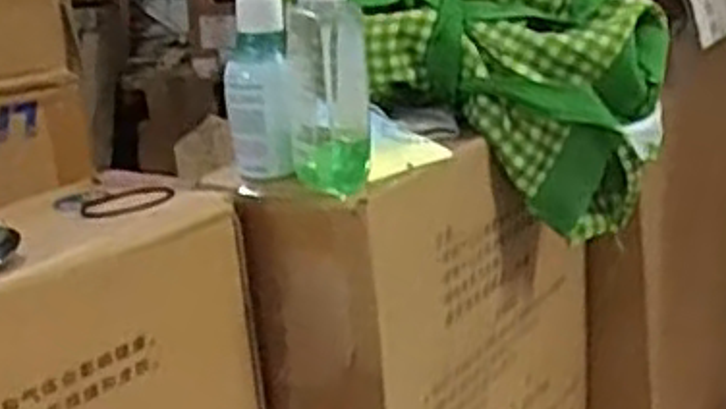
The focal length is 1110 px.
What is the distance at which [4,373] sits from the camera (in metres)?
0.45

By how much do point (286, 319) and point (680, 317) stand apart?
14.16 inches

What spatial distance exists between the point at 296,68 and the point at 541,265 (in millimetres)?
250

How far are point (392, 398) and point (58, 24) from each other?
32.1cm

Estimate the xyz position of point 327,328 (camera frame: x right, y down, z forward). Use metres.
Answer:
(-0.018, 0.063, 0.559)

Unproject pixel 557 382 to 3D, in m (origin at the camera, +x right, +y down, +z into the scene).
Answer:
(0.130, 0.120, 0.756)

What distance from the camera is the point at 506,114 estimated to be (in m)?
0.63

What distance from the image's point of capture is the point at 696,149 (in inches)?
31.05

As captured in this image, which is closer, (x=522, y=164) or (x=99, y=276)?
(x=99, y=276)

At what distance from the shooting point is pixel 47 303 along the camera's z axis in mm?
462

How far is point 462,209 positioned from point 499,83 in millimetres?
79

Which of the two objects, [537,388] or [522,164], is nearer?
[522,164]

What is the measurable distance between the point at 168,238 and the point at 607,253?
1.241 ft

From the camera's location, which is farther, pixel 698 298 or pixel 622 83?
pixel 698 298

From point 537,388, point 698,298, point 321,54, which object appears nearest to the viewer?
point 321,54

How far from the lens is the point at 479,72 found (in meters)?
0.64

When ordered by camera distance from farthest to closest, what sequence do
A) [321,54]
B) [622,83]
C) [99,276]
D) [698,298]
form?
[698,298] → [622,83] → [321,54] → [99,276]

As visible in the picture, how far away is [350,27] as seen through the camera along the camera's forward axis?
0.54 m

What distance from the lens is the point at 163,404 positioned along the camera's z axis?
521 millimetres

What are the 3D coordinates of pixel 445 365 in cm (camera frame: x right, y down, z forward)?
(4.4, 8.8, 60.8)

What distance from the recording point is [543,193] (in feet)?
2.08

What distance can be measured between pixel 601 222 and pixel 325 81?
0.21 meters

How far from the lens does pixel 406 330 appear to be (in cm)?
56.4
